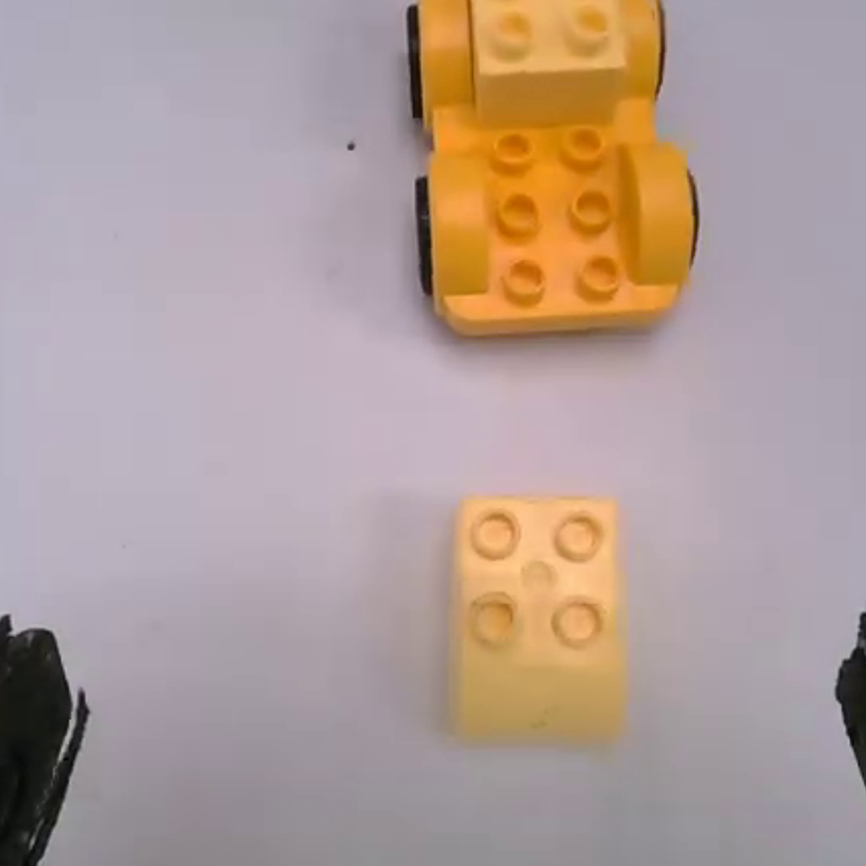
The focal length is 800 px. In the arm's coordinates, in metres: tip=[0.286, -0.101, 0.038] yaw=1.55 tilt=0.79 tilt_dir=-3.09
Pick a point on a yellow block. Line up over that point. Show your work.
Yellow block: at (539, 673)
Going straight down, the gripper lands at: (471, 668)
Gap right in the image ≈ 0.012 m
Gap up in the image ≈ -0.001 m
Image right, in the arm's axes = (cos(yaw), sin(yaw)) = (cos(1.55), sin(1.55)) = (0.021, 1.000)
Image up, in the arm's axes = (-sin(yaw), cos(yaw)) = (-1.000, 0.021)
Move = gap right * image right + gap up * image up = 0.012 * (0.021, 1.000) + (-0.001) * (-1.000, 0.021) = (0.001, 0.012) m
Target = tip + move = (0.286, -0.101) + (0.001, 0.012) = (0.287, -0.089) m
Distance to move = sqrt(0.001^2 + 0.012^2) = 0.012 m
Already lined up (within 0.02 m)? 0.012 < 0.02, so yes
